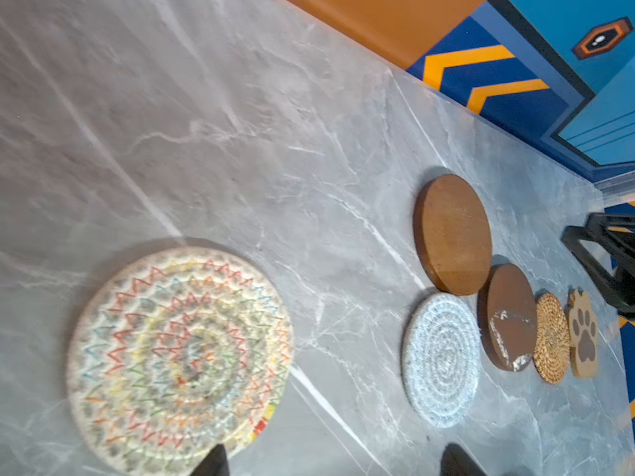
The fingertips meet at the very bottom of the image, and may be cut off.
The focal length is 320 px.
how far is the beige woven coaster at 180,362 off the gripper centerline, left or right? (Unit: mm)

Left by 75 mm

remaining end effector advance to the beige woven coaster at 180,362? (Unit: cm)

6.5 cm

